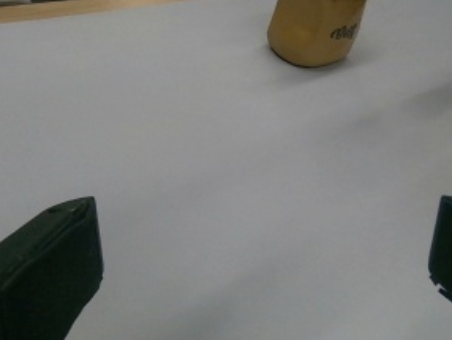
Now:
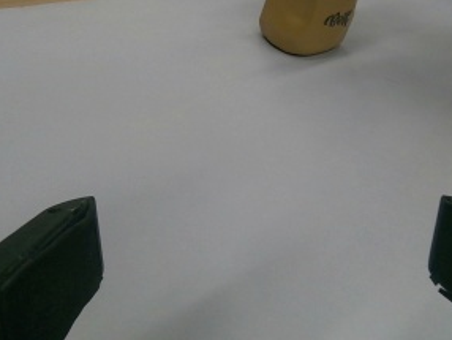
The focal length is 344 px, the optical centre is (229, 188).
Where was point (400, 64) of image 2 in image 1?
[406, 75]
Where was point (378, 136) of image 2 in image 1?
[383, 146]
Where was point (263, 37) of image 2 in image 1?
[270, 49]
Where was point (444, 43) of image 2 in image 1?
[450, 55]
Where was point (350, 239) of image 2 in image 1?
[355, 247]
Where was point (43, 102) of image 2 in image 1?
[59, 111]
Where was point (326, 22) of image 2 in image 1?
[332, 35]
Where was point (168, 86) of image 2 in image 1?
[178, 96]
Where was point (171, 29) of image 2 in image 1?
[181, 41]
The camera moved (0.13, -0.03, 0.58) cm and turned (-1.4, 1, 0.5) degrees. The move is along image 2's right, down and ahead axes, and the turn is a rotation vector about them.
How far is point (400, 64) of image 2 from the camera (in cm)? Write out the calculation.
Match in image 1: (406, 75)
Lens distortion: small
Without the rotation = (406, 75) rotated by (1.4, -1, -0.5) degrees = (399, 65)
Shift in x = 399 − 400 = -1 px, too small to triangulate
Estimated depth ≈ 32.6 cm
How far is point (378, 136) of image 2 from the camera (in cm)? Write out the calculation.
Match in image 1: (383, 146)
Lens distortion: small
Without the rotation = (383, 146) rotated by (1.4, -1, -0.5) degrees = (376, 136)
Shift in x = 376 − 378 = -2 px, too small to triangulate
Estimated depth ≈ 24.3 cm
